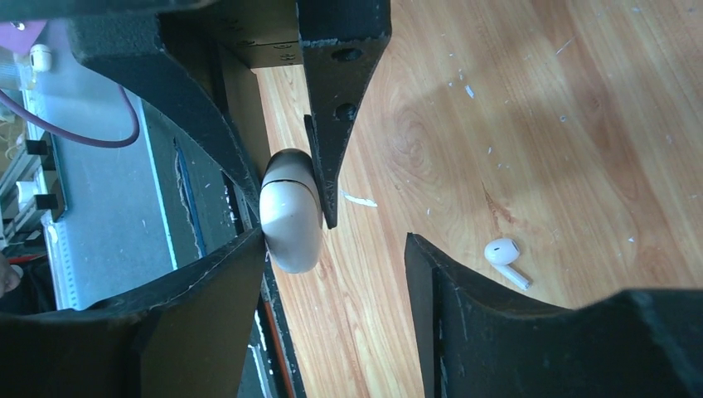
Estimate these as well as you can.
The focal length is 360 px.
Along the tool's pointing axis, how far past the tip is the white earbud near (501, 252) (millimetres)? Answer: 22
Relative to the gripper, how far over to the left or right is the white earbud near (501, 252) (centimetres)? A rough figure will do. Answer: right by 9
